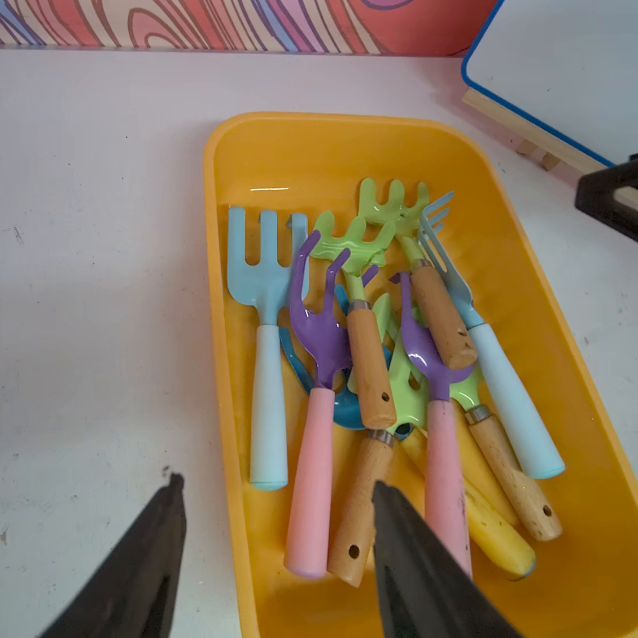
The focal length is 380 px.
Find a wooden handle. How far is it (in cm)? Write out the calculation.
Pixel: (455, 345)
Endpoints: (420, 265), (465, 368)
Size in the image = √((465 - 420)² + (368 - 265)²) = 112 px
Actual size ≈ 8.3 cm
Distance from the camera = focal length × actual size / size in the image = 380 × 8.3 / 112 = 28.2 cm
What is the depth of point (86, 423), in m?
0.254
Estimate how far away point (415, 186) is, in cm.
37.4
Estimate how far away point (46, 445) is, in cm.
24.4
